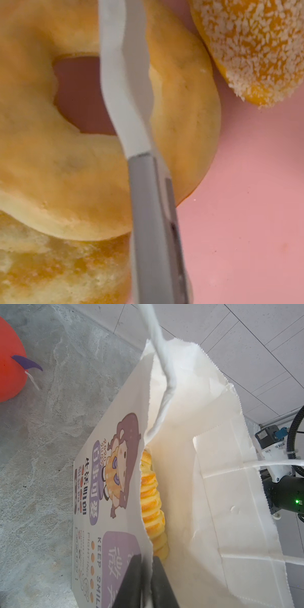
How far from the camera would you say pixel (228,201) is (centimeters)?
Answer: 18.4 centimeters.
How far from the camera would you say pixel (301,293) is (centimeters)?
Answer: 18.2 centimeters.
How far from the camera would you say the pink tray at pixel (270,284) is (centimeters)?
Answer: 18.4 centimeters.
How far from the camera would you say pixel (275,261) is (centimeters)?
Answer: 18.3 centimeters.
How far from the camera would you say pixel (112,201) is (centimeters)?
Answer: 13.9 centimeters.
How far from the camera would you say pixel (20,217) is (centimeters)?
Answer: 13.8 centimeters.
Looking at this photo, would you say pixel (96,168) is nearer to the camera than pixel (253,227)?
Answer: Yes.
